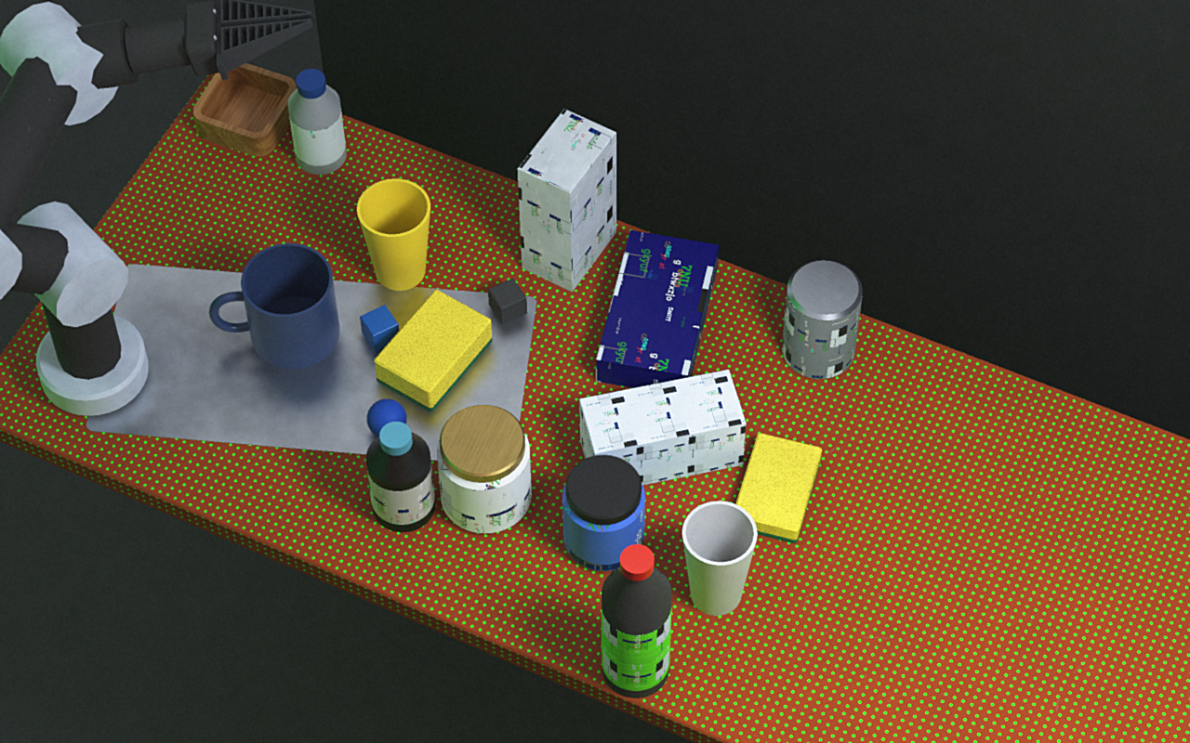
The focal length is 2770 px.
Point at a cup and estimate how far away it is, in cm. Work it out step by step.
Location: (396, 231)
Edge pixels: (393, 179), (393, 289)
Apparent span = 289 - 179 = 110 px
Physical span ≈ 11.5 cm
Distance from the camera = focal length × physical span / apparent span = 2770 × 11.5 / 110 = 289.6 cm
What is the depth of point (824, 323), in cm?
271.4
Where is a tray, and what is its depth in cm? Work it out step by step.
Location: (244, 110)
Edge pixels: (203, 93), (289, 122)
Apparent span = √((289 - 203)² + (122 - 93)²) = 91 px
Physical span ≈ 9.9 cm
Distance from the camera = focal length × physical span / apparent span = 2770 × 9.9 / 91 = 301.4 cm
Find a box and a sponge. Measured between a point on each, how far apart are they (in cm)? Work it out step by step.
Box: at (567, 200), depth ≈ 273.7 cm
Sponge: at (433, 350), depth ≈ 277.4 cm
Gap across the image ≈ 20.0 cm
Depth gap = 277.4 - 273.7 = 3.7 cm
Straight-line distance = √(gap across the image² + depth gap²) = √(20.0² + 3.7²) = 20.3 cm
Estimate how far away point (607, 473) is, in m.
2.620
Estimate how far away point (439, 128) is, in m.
3.335
